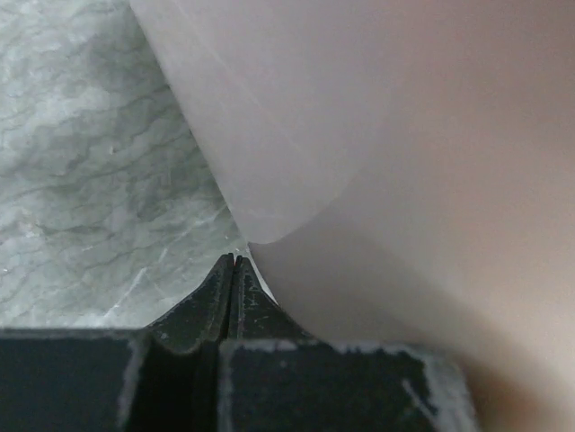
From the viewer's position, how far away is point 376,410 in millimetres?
30

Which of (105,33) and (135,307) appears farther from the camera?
(135,307)

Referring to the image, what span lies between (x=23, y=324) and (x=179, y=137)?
117mm

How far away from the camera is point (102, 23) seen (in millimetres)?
168

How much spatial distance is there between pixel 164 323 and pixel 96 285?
12.5 centimetres

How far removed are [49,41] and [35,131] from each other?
0.04 metres

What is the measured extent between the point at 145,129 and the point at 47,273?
0.08 m

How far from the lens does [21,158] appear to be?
0.532ft

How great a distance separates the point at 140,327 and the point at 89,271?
0.132 ft

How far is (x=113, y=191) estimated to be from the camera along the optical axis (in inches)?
7.14

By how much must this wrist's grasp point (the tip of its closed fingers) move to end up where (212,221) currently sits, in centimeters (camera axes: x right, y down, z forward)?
(-2.1, -1.5, 5.7)

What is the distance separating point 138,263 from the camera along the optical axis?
0.630 feet

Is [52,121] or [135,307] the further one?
[135,307]

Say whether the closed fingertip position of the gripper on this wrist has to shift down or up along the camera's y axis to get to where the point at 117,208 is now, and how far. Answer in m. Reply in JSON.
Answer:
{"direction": "up", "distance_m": 0.022}

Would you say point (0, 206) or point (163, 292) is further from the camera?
point (163, 292)

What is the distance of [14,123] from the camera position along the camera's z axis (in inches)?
6.27

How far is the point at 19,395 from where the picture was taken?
0.093ft

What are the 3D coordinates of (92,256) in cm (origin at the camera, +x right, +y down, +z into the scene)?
(-9.6, 2.0, 18.2)

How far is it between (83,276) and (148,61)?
4.28 inches

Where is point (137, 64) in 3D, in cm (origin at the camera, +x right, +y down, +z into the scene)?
(-7.1, -7.1, 17.7)

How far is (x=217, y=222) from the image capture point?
0.678ft

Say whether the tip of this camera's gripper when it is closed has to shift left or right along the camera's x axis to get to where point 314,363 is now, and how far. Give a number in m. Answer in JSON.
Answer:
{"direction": "right", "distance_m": 0.022}

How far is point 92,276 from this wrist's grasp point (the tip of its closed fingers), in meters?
0.09

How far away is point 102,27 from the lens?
168mm

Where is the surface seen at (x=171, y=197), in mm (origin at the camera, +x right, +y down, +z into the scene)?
(-60, -9, 194)
